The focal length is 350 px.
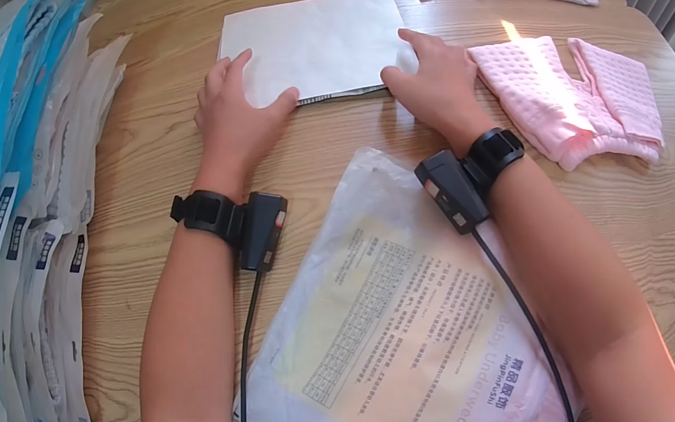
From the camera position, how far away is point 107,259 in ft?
1.171

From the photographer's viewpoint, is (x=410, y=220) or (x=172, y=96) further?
(x=172, y=96)

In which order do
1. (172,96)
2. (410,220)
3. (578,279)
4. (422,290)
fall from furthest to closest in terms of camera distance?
1. (172,96)
2. (410,220)
3. (422,290)
4. (578,279)

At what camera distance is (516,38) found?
38.9cm

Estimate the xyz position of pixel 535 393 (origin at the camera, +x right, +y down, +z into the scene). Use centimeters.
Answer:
(15.9, 15.0, 22.8)

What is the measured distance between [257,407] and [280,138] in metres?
0.271

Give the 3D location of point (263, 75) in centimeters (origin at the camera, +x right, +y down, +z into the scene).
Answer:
(-9.2, -16.5, 40.5)

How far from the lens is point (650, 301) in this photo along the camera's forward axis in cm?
25.5

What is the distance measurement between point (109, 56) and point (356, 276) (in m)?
0.461

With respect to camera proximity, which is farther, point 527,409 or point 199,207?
point 199,207

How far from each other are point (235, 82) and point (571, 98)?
0.364 m

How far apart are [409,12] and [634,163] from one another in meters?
0.360

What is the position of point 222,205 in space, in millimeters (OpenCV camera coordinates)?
(-101, -5, 299)

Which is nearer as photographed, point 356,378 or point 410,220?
point 356,378

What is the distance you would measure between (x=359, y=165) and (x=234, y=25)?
12.12 inches

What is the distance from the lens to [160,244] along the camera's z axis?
353 mm

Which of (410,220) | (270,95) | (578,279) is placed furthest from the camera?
(270,95)

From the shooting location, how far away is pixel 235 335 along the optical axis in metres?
0.302

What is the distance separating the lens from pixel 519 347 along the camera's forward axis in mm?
249

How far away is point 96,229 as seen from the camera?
37.4cm

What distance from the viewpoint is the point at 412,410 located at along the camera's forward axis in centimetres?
23.5

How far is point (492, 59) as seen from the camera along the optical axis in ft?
1.158

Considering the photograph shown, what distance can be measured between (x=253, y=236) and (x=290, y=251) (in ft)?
0.141
